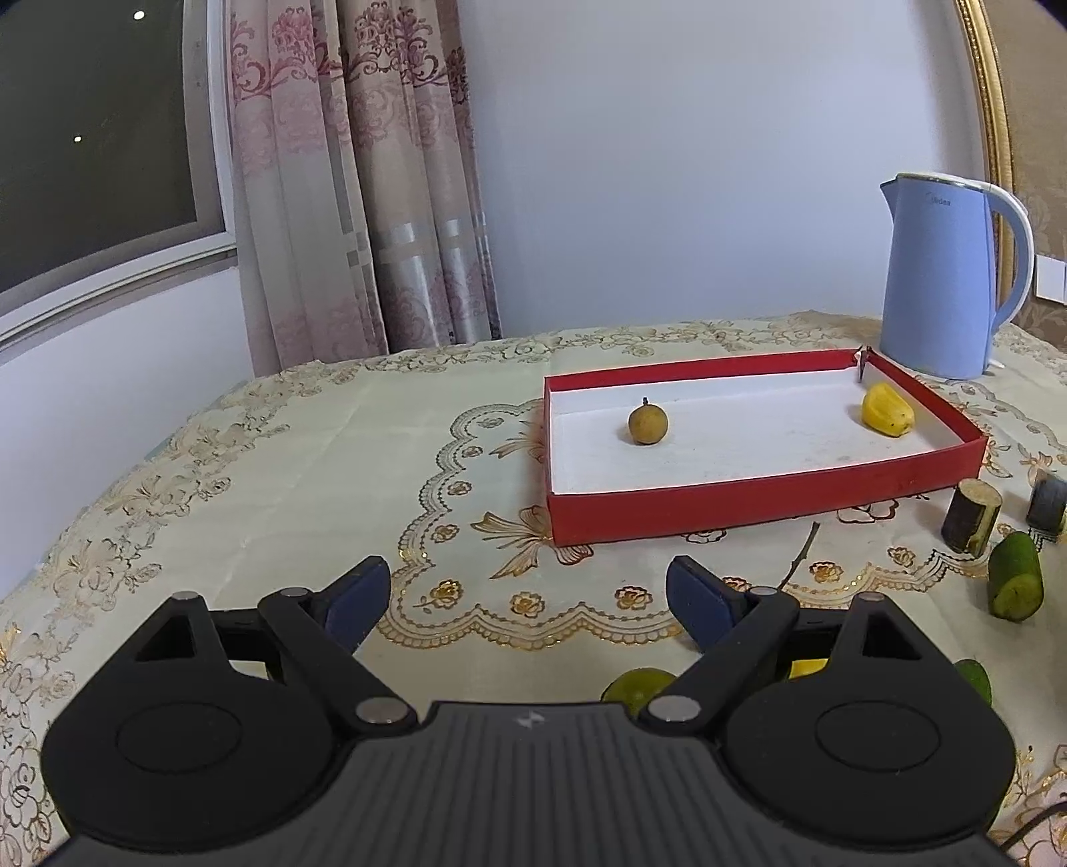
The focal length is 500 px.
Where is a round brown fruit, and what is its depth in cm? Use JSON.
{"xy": [647, 424], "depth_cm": 35.2}
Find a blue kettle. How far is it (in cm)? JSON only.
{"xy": [941, 281], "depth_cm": 38.8}
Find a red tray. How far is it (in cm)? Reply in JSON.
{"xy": [734, 514], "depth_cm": 26.2}
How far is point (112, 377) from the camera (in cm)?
65.2
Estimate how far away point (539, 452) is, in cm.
38.1
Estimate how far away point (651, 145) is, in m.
1.017
